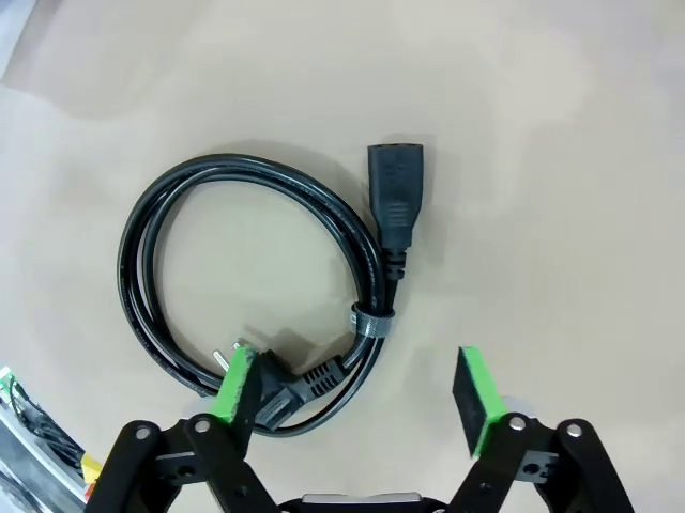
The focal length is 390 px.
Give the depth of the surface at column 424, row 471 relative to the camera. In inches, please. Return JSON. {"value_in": 8.8}
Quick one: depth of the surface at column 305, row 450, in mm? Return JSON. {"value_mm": 236}
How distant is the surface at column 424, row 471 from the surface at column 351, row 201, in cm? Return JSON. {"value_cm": 17.7}
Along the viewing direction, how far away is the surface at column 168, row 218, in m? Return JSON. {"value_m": 0.198}
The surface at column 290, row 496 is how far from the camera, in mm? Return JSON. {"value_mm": 257}
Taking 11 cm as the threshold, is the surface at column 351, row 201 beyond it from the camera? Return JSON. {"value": true}
